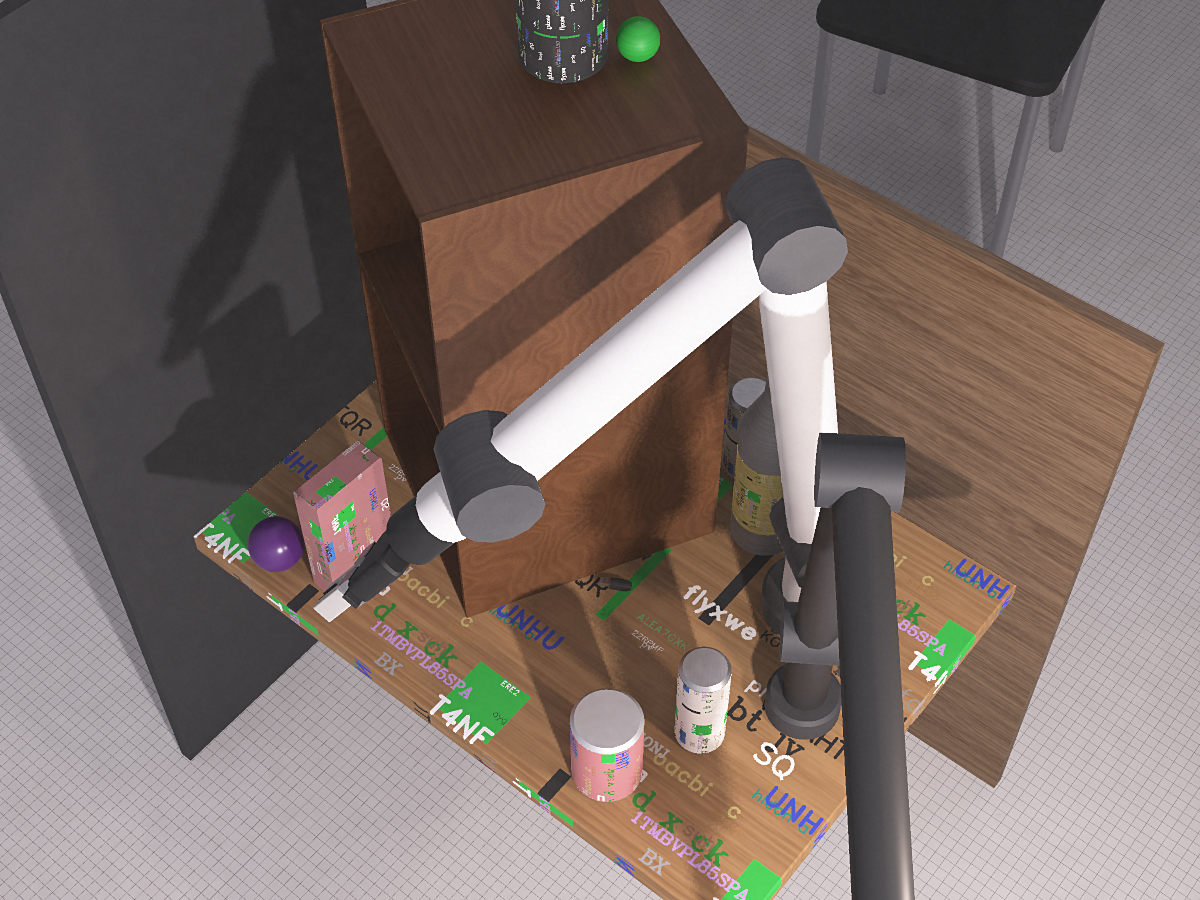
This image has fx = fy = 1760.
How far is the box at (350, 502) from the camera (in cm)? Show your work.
Physical size: about 11.4 cm
Opposite edges: (305, 544), (383, 473)
Size in pixels = sqrt((383 - 305)^2 + (544 - 473)^2) = 105 px
Distance = focal length * physical size / size in pixels = 1760 * 11.4 / 105 = 191.1 cm
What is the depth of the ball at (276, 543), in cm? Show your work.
Physical size: about 6.1 cm
Opposite edges: (276, 516), (276, 571)
Size in pixels = 571 - 516 = 55 px
Distance = focal length * physical size / size in pixels = 1760 * 6.1 / 55 = 195.2 cm
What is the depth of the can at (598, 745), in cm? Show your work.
Physical size: about 7.2 cm
Opposite edges: (570, 745), (643, 745)
Size in pixels = 643 - 570 = 73 px
Distance = focal length * physical size / size in pixels = 1760 * 7.2 / 73 = 173.6 cm
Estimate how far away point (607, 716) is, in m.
1.745
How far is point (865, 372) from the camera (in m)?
2.220
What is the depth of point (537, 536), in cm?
188.2
